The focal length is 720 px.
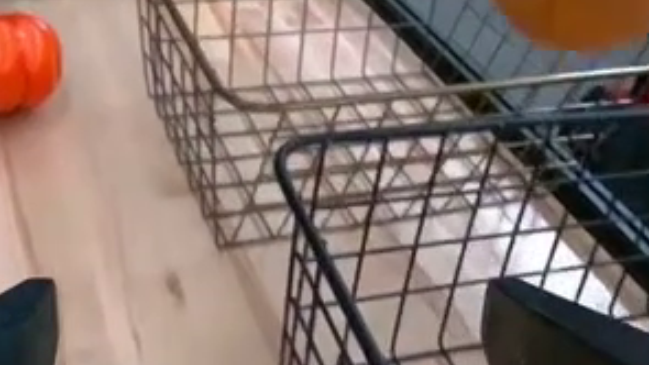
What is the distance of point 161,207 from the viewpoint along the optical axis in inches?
16.55

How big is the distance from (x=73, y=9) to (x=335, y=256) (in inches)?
13.09

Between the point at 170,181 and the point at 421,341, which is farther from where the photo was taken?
the point at 170,181

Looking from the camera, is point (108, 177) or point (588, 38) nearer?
point (588, 38)

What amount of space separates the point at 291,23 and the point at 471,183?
228 millimetres

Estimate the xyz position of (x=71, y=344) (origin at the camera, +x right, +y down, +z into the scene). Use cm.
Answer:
(-12.3, 7.8, 33.3)

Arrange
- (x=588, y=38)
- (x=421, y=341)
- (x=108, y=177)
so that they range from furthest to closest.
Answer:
(x=108, y=177)
(x=421, y=341)
(x=588, y=38)

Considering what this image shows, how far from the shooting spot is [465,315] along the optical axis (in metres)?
0.408

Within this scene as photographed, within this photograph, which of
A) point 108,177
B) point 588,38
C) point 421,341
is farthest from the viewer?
point 108,177

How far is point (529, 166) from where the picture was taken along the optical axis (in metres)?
0.535

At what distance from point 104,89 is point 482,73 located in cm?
29.6

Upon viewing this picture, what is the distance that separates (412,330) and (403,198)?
10.8cm

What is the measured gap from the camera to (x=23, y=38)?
1.398ft

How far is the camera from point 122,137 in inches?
18.19

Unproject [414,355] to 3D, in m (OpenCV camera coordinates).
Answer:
(0.045, 0.088, 0.376)

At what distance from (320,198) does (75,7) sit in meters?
0.285

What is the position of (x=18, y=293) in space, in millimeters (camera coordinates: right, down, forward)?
(-42, 15, 94)

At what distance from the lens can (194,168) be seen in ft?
1.493

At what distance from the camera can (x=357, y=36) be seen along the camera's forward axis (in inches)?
25.13

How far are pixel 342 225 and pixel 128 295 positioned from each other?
5.54 inches

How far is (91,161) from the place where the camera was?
43.8 centimetres

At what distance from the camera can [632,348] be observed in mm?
86
